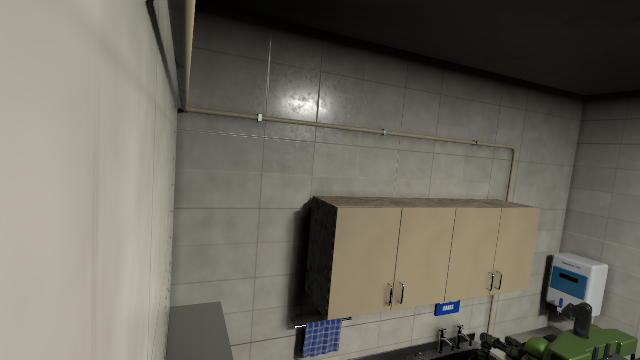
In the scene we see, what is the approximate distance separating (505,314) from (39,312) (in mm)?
3353

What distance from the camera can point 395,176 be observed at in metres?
2.11

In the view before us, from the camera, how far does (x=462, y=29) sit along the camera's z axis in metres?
1.62

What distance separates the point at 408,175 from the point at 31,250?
7.138 ft

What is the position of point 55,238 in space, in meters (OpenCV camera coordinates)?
(-0.084, 0.018, 0.100)

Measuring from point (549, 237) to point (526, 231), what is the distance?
95.1cm

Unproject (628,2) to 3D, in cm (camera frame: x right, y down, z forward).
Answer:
(120.4, -69.3, 123.1)

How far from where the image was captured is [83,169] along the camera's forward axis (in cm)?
12.5

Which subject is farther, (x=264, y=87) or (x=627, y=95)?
(x=627, y=95)

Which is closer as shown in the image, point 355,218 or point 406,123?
point 355,218

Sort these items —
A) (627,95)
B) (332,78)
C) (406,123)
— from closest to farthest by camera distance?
1. (332,78)
2. (406,123)
3. (627,95)

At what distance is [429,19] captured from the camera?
1.53 meters

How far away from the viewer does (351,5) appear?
145.6 cm

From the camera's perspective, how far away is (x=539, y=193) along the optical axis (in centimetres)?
272.6

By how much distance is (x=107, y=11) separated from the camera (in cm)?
15.2

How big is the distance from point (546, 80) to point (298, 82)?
6.544ft

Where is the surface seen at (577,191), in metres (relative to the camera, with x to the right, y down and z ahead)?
(2.305, 0.103, 2.824)

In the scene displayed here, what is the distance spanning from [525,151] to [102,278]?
3.03 metres

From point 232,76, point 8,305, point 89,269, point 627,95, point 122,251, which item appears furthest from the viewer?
point 627,95

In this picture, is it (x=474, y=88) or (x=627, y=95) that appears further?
(x=627, y=95)

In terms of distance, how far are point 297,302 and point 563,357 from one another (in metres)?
1.32

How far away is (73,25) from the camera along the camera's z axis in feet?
0.35

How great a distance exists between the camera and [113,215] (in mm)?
184
